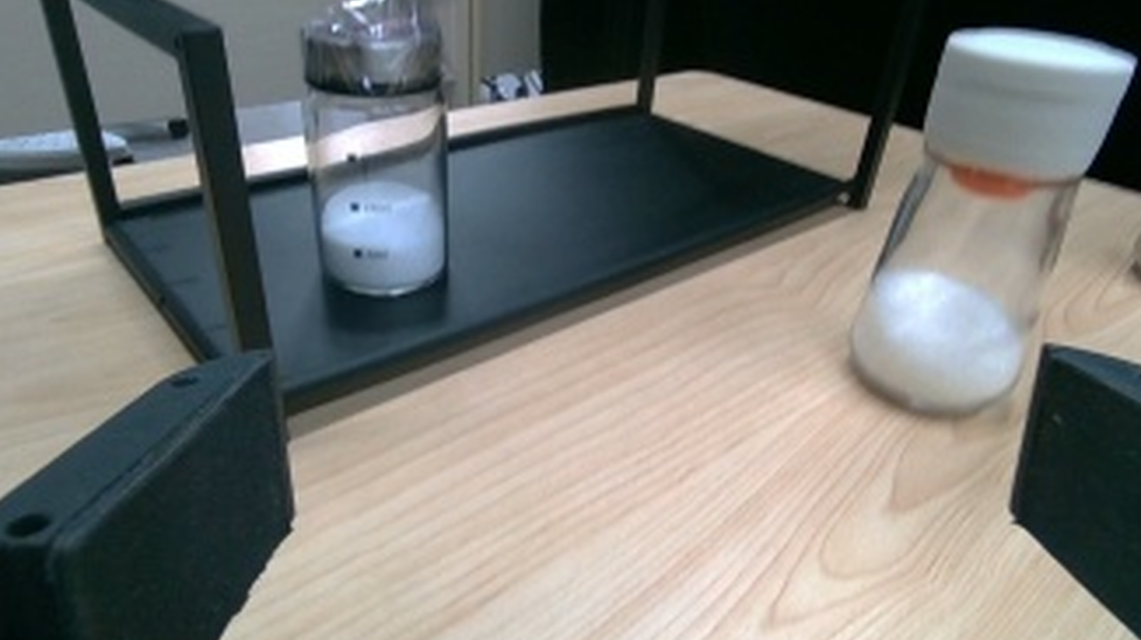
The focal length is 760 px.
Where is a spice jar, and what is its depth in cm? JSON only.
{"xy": [1027, 89], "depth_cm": 27.2}
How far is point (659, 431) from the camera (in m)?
0.330
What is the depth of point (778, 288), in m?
0.457
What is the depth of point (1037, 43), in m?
0.293
